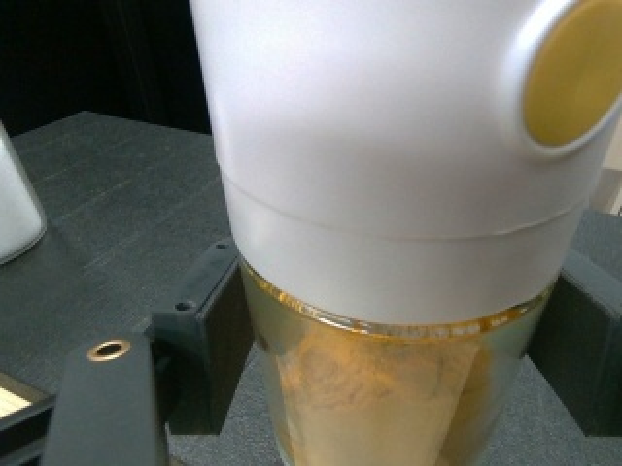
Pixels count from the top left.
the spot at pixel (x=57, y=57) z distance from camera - 1.151 m
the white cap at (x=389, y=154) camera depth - 0.049 m
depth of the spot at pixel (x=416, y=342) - 0.064 m
